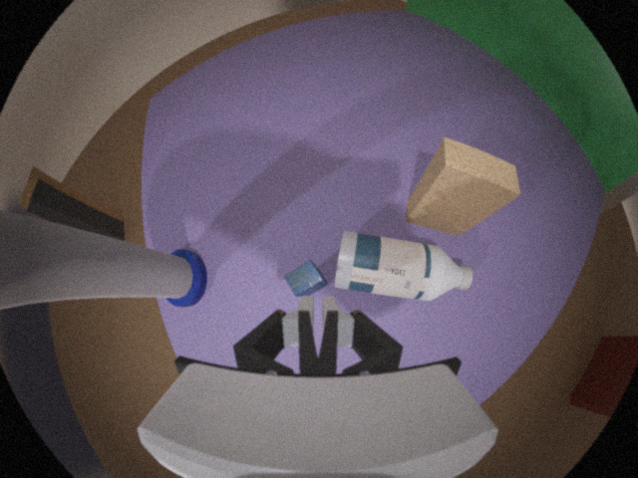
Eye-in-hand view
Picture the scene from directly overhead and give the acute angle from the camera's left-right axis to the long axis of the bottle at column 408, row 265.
roughly 11°
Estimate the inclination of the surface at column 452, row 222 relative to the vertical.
roughly 0°
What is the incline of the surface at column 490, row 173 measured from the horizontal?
roughly 0°
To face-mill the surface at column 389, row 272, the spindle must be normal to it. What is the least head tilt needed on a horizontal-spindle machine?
roughly 71°
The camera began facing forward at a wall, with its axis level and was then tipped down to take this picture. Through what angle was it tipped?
roughly 73°
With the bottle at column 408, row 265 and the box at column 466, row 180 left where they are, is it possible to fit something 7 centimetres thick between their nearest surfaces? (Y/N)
N
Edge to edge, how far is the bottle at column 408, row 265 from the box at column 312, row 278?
roughly 1 centimetre
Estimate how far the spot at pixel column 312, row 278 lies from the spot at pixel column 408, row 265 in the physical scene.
roughly 9 centimetres
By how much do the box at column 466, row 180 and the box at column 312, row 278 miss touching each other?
roughly 13 centimetres
